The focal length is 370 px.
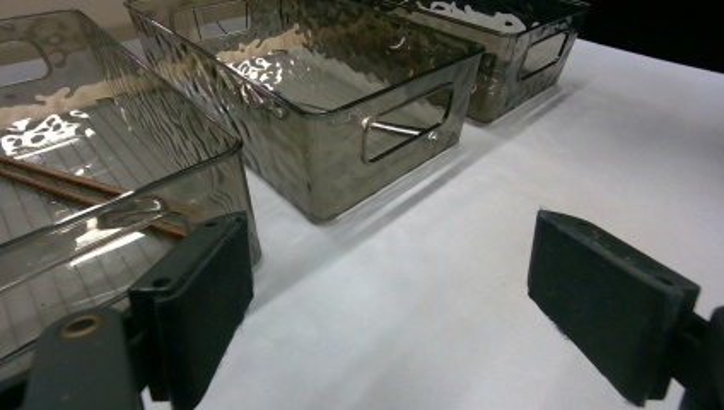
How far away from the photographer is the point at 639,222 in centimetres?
24.1

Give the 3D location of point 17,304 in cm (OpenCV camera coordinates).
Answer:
(-16.8, 4.9, 18.0)

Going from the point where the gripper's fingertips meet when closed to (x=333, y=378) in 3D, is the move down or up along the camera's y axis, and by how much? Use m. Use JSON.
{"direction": "down", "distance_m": 0.068}

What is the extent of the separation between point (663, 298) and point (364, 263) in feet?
0.514

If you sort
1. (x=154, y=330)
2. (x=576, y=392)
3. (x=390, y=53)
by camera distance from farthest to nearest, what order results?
(x=390, y=53), (x=576, y=392), (x=154, y=330)

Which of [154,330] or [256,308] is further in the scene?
[256,308]

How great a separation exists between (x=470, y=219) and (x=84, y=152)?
11.23 inches

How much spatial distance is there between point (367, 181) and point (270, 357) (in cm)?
11.7

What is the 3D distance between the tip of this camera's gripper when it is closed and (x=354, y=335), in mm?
84

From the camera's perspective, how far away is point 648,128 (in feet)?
1.089

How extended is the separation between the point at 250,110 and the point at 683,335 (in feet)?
0.708

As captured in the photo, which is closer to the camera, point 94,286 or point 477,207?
point 94,286

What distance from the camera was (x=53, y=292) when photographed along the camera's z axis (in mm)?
186

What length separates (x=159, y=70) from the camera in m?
0.321

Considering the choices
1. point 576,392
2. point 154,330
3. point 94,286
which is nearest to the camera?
point 154,330

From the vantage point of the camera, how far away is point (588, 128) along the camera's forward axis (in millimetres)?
329

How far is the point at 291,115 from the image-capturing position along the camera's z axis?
187 mm

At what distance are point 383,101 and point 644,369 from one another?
0.546 ft

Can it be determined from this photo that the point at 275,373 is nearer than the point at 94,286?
Yes

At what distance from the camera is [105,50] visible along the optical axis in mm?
273

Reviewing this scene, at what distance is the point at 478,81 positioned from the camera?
1.008 ft

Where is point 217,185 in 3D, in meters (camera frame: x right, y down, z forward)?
(-0.061, -0.008, 0.156)

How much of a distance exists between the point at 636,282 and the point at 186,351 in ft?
0.263

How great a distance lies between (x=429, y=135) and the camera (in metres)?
0.258

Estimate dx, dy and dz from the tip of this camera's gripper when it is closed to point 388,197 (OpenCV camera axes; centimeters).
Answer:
(0.8, -1.3, 13.9)

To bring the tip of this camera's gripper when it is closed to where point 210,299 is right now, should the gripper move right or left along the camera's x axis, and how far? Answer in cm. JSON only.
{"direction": "left", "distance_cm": 3.9}

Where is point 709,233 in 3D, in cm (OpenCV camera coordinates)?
(22.3, 1.8, 23.6)
